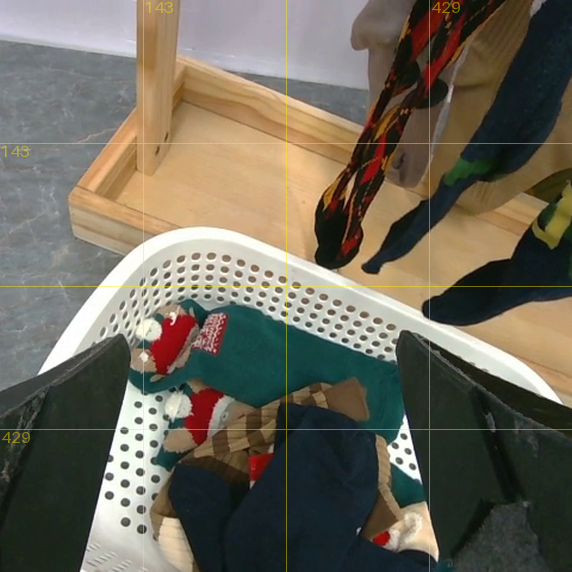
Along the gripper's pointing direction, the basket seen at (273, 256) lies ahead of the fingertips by 16cm.
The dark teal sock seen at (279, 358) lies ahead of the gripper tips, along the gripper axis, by 12cm.
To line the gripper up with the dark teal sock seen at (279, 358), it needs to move 1cm right.
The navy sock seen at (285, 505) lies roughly 19cm from the fingertips.
